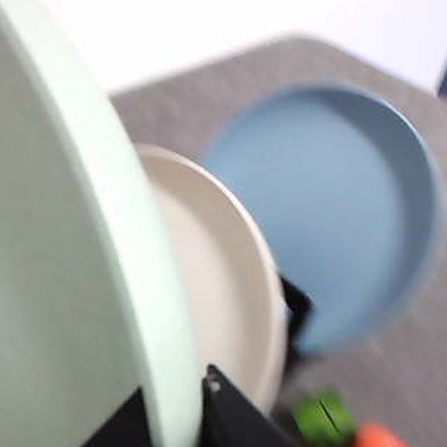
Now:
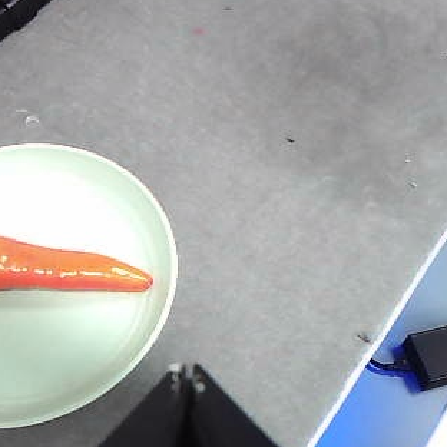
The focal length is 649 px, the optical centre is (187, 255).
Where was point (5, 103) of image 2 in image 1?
out of view
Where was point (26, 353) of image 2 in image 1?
out of view
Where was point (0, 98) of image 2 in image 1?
out of view
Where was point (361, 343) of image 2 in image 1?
out of view
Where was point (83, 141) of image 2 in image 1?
out of view
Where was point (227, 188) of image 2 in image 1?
out of view
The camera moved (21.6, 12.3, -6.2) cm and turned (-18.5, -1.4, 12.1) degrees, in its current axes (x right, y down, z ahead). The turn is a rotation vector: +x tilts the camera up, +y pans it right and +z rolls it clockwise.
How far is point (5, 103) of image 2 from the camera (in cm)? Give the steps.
In image 1: out of view, so can't triangulate
Estimated depth ≈ 51.1 cm
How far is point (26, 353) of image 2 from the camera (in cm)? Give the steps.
In image 1: out of view, so can't triangulate
Estimated depth ≈ 40.6 cm
